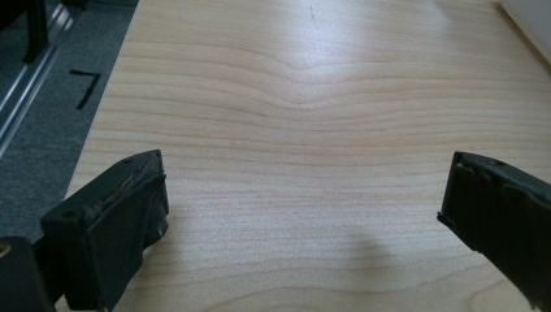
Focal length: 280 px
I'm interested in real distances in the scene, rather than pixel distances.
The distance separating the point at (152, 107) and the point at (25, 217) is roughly 66.7 cm.
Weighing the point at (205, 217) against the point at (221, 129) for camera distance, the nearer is the point at (205, 217).
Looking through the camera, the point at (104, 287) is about 6.2 cm away.
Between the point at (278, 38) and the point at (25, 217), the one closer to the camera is the point at (278, 38).
